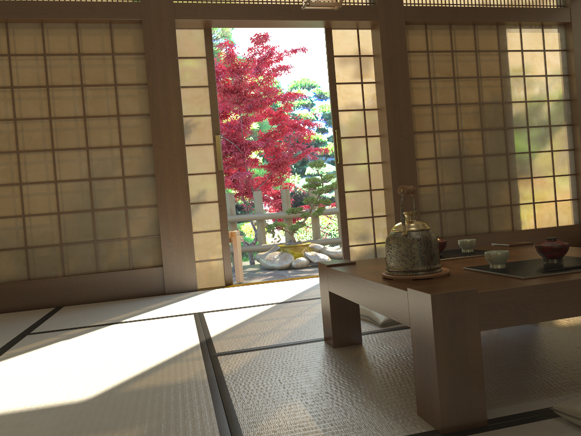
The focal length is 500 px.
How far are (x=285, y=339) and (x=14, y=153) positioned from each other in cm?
286

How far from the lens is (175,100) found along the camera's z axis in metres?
4.10

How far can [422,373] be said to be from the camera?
1.32 m

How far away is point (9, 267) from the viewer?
3.90 metres

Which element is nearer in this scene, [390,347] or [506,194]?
[390,347]

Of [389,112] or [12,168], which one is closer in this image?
[12,168]

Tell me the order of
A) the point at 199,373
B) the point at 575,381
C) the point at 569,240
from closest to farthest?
the point at 575,381 < the point at 199,373 < the point at 569,240

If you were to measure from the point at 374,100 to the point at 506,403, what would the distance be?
3.69 m

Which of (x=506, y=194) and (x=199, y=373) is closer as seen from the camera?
(x=199, y=373)

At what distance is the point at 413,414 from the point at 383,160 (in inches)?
137

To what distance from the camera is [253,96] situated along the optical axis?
7.06 meters

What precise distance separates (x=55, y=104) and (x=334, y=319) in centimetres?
307

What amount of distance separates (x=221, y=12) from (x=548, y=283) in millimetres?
3652

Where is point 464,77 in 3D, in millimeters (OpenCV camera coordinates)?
(1656, -1337, 4791)

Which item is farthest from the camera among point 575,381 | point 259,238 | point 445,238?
point 259,238

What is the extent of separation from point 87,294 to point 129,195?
2.80ft

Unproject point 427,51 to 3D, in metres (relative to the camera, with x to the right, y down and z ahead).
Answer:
(1.28, -1.56, 4.70)

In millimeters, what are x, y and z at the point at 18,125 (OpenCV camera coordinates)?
(-2117, -717, 3915)

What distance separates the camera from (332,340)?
2.10 m

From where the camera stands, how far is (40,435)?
56.9 inches

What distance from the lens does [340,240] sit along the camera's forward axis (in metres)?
7.22

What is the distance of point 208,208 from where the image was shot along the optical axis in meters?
4.35

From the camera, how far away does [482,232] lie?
483 cm
